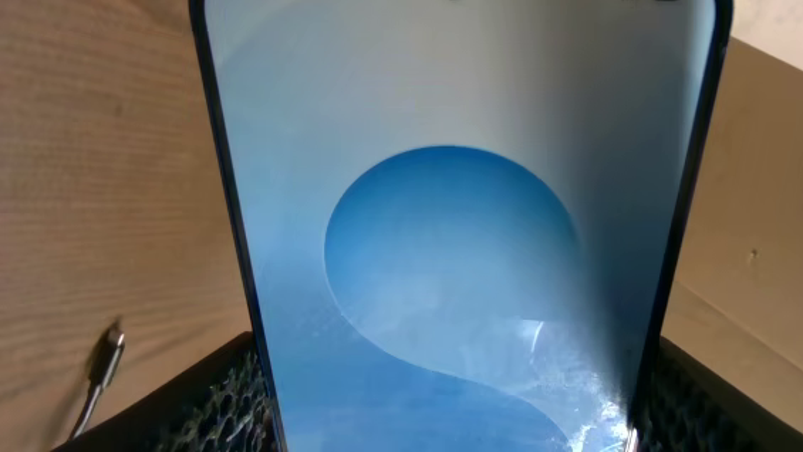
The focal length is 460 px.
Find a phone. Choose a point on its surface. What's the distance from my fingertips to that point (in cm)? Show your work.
Where the fingertips would meet: at (453, 359), depth ≈ 9.5 cm
Phone: at (462, 87), depth ≈ 7.1 cm
Ahead = object depth − fingertip depth = 7.1 − 9.5 = -2.4 cm
Right of the fingertips ≈ 0.2 cm
Down from the fingertips ≈ -5.0 cm
Straight-line distance = √(ahead² + right² + down²) = √((-2.4)² + 0.2² + (-5.0)²) = 5.5 cm
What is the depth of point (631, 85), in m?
0.069
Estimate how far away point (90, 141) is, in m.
0.169
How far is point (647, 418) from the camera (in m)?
0.087
